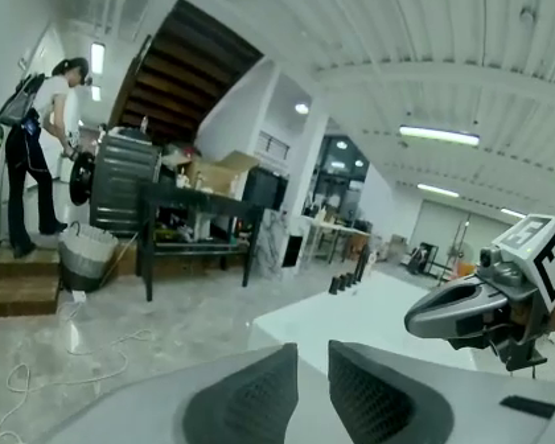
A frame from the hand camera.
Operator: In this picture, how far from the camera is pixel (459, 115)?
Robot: 2031 millimetres
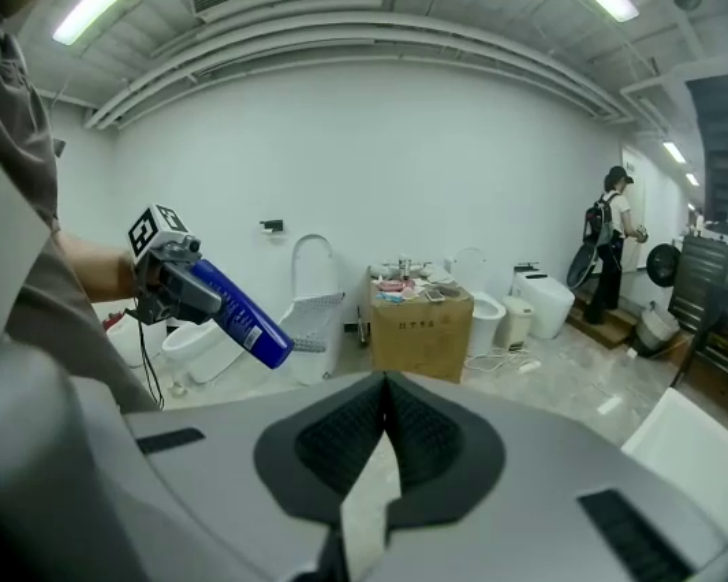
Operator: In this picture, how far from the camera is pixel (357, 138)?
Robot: 1431 millimetres
